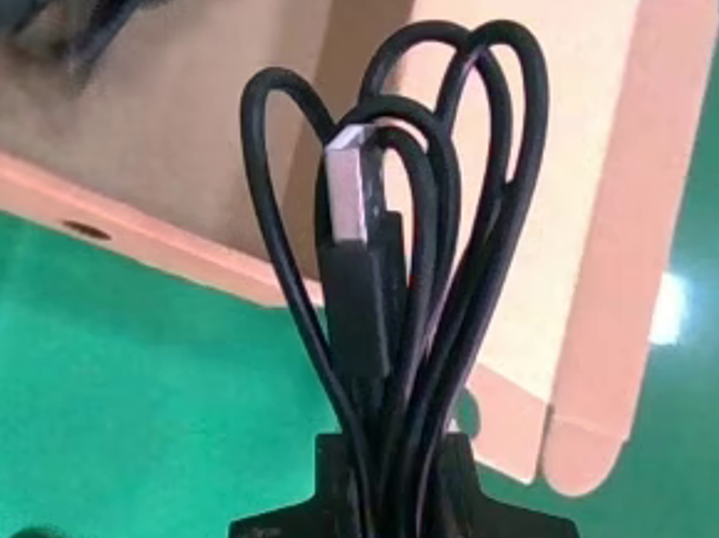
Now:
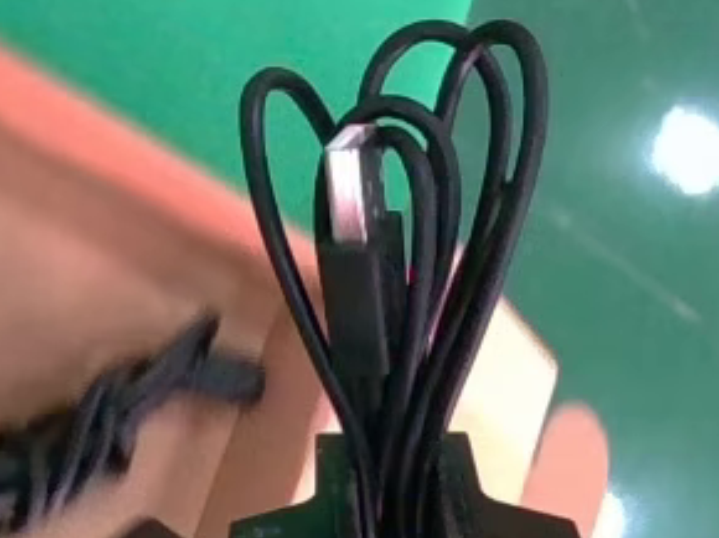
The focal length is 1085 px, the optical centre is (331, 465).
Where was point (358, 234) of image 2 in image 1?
moved
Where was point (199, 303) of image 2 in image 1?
out of view
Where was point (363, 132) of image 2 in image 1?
on the gripper
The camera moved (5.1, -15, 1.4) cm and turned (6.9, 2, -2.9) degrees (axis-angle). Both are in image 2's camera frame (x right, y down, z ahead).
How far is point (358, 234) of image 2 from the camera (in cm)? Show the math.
In image 1: it moved, so can't triangulate
Depth ~ 13.9 cm
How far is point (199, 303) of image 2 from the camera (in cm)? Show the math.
In image 1: out of view, so can't triangulate
Depth ~ 44.6 cm
